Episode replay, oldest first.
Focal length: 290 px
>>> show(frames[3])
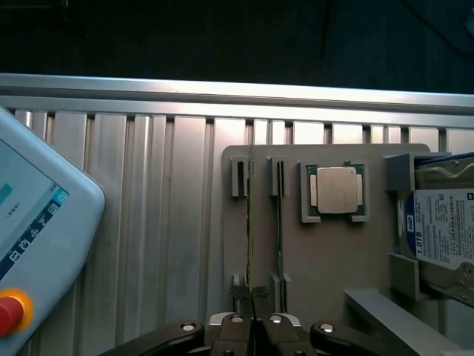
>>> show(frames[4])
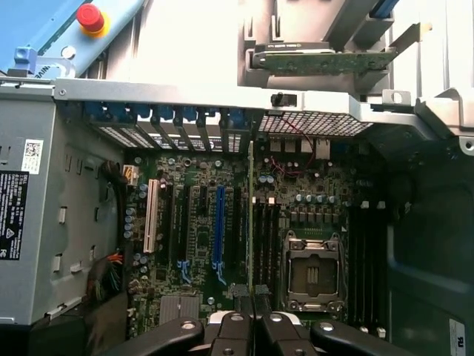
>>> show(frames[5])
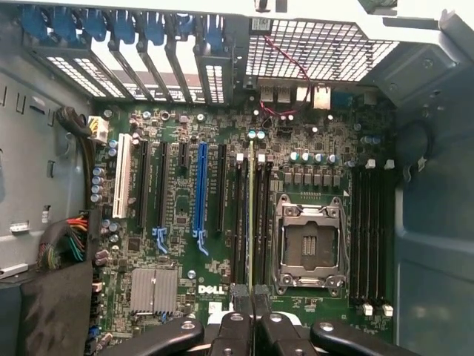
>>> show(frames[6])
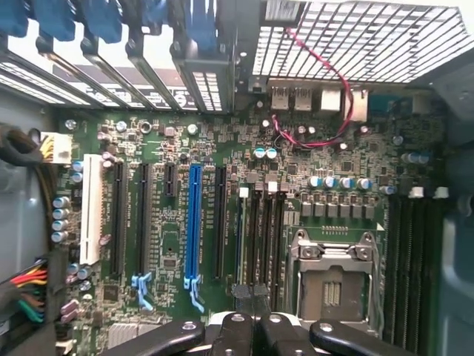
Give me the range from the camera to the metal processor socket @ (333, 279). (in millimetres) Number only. 239
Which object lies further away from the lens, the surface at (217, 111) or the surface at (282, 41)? surface at (217, 111)
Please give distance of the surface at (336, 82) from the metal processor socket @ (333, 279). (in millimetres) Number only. 154
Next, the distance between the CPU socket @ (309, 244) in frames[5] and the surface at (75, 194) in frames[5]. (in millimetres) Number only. 243
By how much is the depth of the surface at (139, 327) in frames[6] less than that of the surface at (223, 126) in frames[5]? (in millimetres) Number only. 81
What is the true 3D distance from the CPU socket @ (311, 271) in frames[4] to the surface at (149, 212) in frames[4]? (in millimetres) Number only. 206
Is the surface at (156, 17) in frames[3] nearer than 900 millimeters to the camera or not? no
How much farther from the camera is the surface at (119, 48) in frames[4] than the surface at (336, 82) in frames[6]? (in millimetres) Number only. 189
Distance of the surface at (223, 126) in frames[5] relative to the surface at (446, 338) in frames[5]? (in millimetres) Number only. 274
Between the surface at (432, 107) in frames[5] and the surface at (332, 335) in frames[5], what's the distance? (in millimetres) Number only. 250
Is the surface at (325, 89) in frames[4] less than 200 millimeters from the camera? no
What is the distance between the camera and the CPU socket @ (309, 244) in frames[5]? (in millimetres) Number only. 305
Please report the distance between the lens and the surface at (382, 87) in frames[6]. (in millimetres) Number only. 211
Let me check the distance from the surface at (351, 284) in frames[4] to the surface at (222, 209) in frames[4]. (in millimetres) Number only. 181
